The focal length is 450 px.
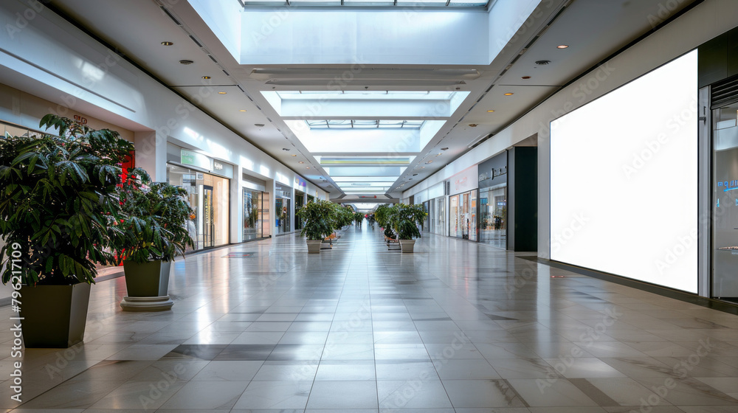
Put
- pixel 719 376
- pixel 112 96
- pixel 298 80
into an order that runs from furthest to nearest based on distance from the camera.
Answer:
pixel 298 80 > pixel 112 96 > pixel 719 376

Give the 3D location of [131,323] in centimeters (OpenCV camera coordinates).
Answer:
(-268, 132, 509)

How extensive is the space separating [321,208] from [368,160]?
12.0 m

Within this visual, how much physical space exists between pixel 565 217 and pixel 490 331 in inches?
288

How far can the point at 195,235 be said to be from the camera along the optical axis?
15008mm

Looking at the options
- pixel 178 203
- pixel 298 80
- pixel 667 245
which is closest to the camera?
pixel 178 203

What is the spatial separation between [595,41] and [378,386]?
7751 mm

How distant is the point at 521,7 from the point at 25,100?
8001 mm

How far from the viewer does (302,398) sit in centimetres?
301

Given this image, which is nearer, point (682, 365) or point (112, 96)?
point (682, 365)

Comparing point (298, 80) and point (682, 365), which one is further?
point (298, 80)

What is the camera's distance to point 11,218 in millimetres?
3811

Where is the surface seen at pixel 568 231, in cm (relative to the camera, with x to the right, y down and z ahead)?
(482, 61, 1088)

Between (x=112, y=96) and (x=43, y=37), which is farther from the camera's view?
(x=112, y=96)

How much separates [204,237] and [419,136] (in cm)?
993

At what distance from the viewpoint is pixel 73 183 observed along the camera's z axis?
407cm

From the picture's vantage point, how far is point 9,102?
6695 millimetres

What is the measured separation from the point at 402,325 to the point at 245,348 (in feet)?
5.63

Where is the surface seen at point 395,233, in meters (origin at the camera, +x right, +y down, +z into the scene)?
(1.10, 1.13, 18.94)

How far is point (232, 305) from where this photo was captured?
612cm

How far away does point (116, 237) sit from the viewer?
460 cm

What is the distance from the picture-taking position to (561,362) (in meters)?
3.72

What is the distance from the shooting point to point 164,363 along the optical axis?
3.68m
